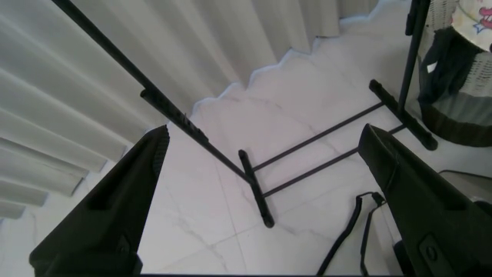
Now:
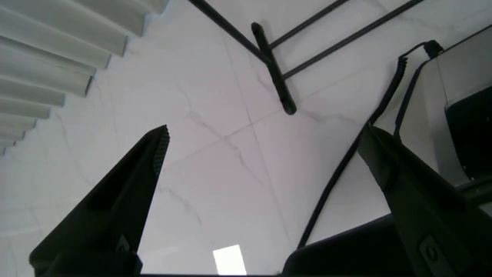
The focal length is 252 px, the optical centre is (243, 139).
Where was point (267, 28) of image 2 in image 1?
[251, 154]
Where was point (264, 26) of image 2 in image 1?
[248, 153]
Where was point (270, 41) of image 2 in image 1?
[253, 166]
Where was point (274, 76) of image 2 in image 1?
[256, 194]
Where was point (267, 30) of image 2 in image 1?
[251, 156]
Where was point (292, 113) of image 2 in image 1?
[271, 226]
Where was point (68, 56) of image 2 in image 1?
[68, 160]
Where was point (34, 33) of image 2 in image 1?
[47, 141]
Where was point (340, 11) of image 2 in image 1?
[306, 149]
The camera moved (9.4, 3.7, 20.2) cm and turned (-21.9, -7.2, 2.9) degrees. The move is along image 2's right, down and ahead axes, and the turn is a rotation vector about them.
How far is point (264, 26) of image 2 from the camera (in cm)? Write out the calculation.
In image 1: (248, 153)
Lens distortion: small
Corrected for the turn = (248, 153) rotated by (21.9, 7.2, -2.9) degrees = (280, 52)
Parallax in y = 52 − 26 = 26 px
Pixels from centre = 52 − 139 = -87 px
Depth = (focal length × move down − pixels from centre × move ahead) ÷ parallax = (252 × 3.7 − (-87) × 20.2) ÷ 26 = (932.4 − (-1757.4)) ÷ 26 = 2689.8 ÷ 26 = 103.5 cm
